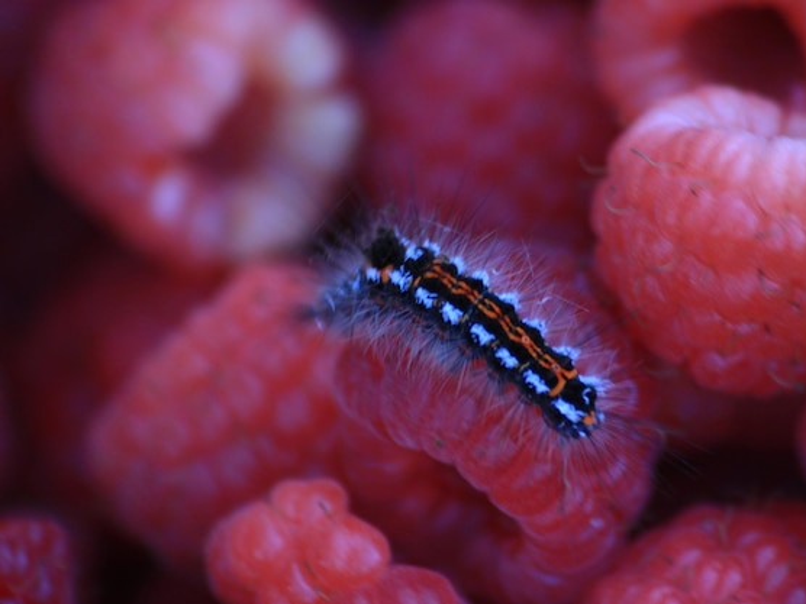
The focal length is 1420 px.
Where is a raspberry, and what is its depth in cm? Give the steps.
Position in the image: (218, 413)
Opposite edges: (128, 526), (313, 277)
Apparent span = √((313 − 128)² + (526 − 277)²) = 310 px
True span ≈ 2.0 cm
Distance from the camera = focal length × true span / apparent span = 1420 × 2.0 / 310 = 9.2 cm
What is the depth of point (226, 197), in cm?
10.4
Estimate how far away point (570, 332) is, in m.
0.082
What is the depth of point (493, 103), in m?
0.102
